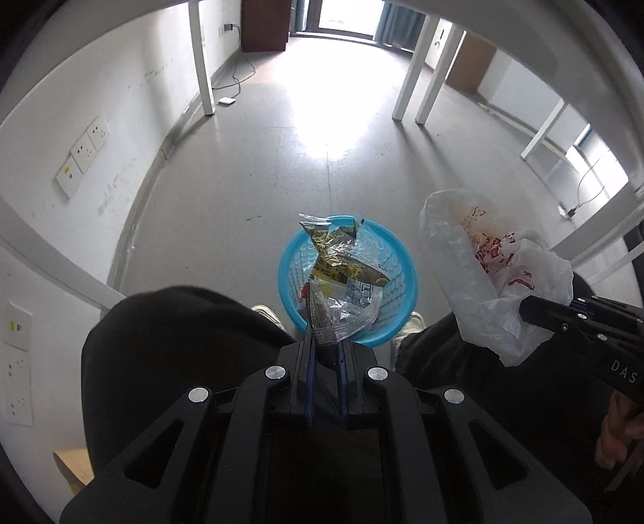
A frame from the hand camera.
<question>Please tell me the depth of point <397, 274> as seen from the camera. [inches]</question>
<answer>20 inches.</answer>
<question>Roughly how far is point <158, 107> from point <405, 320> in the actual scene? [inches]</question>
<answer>45 inches.</answer>
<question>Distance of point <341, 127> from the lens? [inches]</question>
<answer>41 inches.</answer>
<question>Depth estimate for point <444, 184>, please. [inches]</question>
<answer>38 inches.</answer>
